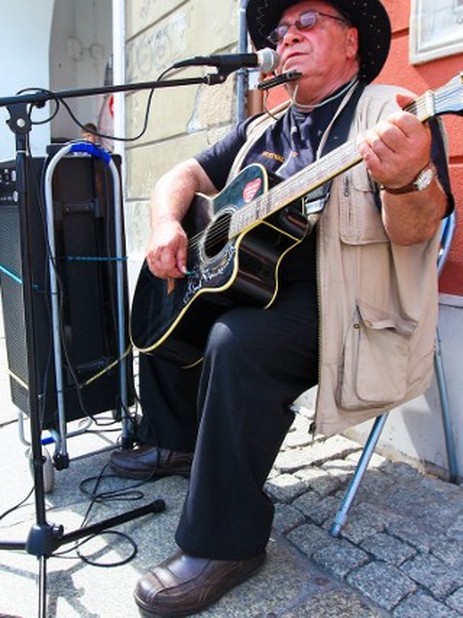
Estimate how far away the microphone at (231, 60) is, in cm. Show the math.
Edges: (173, 63), (277, 62)
Actual size parallel to the image plane: about 27.6 cm
Apparent size = sqrt((277 - 173)^2 + (63 - 62)^2) = 104 px
Focal length: about 600 px
Depth = focal length * actual size / apparent size = 600 * 27.6 / 104 = 159.2 cm
